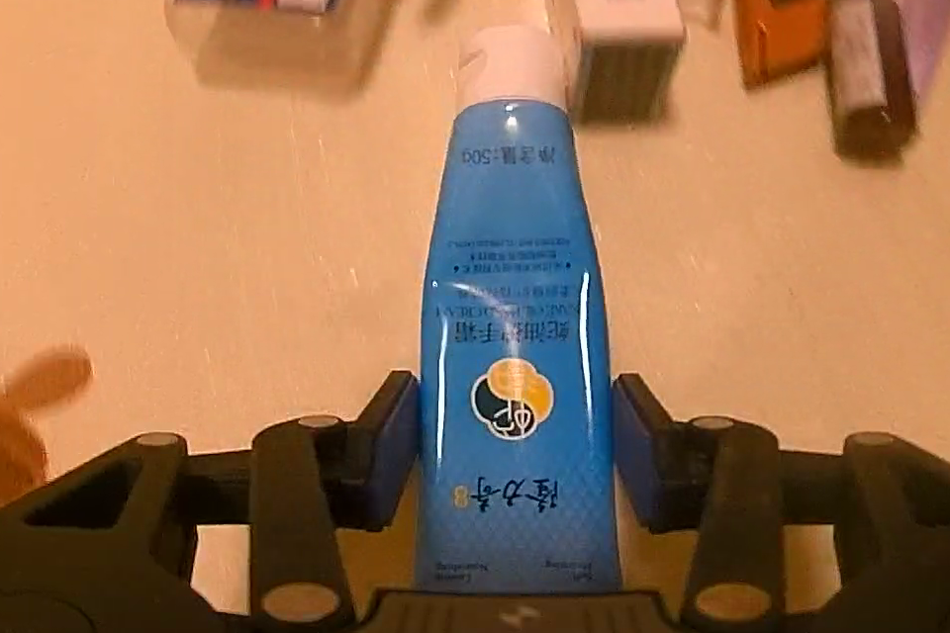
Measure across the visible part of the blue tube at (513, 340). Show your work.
True span ≈ 3.6 cm
Edge pixels: (421, 340), (608, 340)
Span in the image = 608 - 421 = 187 px
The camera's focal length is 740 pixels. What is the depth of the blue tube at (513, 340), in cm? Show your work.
Depth = focal length * true span / span in the image = 740 * 3.6 / 187 = 14.2 cm
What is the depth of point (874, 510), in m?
0.073
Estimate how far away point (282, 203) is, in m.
0.190
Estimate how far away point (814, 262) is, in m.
0.189
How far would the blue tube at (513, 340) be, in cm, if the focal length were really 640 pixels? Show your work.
Depth = focal length * true span / span in the image = 640 * 3.6 / 187 = 12.3 cm
